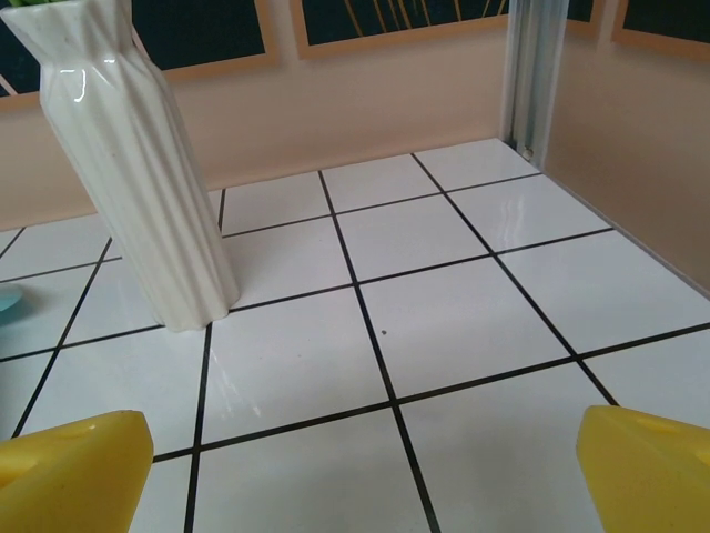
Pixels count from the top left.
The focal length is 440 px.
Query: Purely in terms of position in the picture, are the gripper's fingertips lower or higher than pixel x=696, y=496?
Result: higher
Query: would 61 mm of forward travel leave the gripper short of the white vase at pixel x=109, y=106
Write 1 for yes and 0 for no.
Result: 1
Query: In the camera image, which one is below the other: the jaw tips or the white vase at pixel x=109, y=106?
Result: the jaw tips
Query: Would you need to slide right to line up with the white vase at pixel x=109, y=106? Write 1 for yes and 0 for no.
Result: 0
